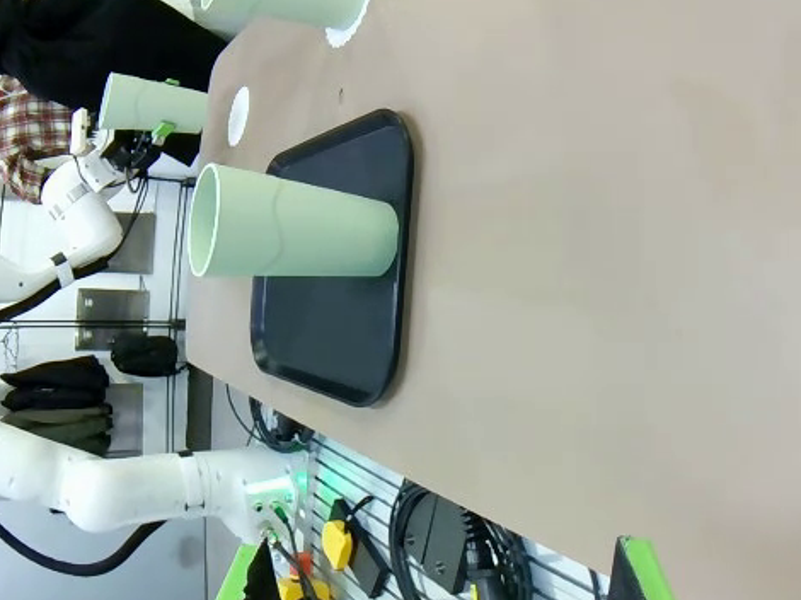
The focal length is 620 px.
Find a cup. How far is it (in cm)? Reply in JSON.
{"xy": [258, 224], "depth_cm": 42.1}
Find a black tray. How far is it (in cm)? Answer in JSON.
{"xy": [326, 334], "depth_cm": 61.4}
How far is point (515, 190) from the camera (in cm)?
39.3
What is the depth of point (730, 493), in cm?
27.6
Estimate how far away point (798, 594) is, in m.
0.24
